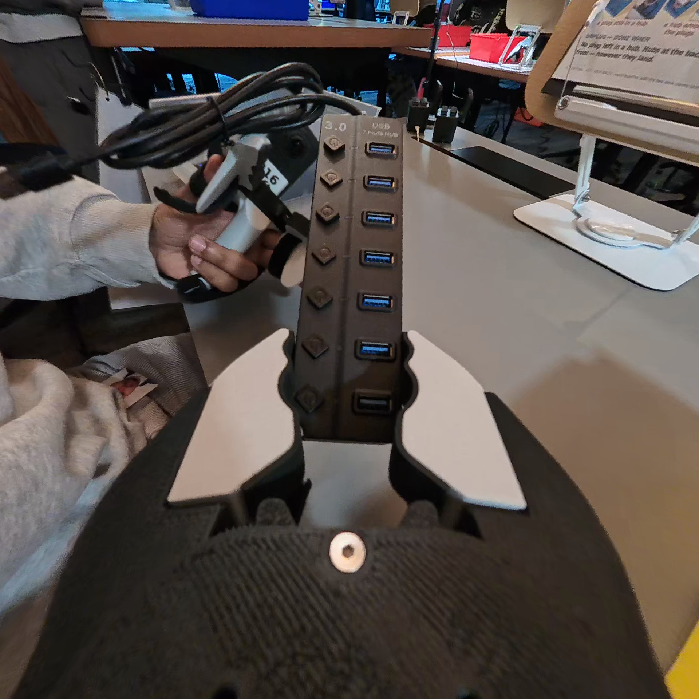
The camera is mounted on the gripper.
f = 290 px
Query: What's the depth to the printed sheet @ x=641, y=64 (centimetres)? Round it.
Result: 29 cm
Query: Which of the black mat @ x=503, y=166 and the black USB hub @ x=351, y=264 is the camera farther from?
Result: The black mat
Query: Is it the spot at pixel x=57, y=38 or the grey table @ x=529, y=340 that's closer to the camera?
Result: The grey table @ x=529, y=340
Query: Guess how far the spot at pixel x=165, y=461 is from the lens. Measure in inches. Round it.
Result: 3 in
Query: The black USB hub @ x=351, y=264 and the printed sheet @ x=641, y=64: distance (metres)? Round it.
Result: 0.41 m
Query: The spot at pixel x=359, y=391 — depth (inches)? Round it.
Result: 5 in
